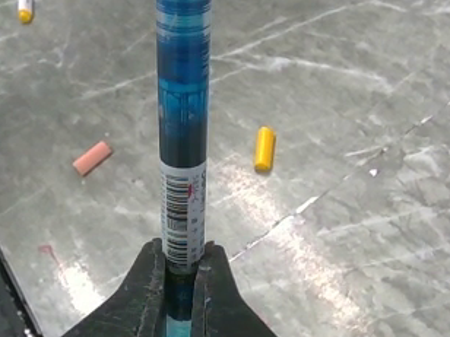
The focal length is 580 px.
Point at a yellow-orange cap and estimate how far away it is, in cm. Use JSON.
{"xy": [268, 137], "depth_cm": 42.2}
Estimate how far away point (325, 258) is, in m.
0.383
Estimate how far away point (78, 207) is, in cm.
44.2
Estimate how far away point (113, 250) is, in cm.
42.0
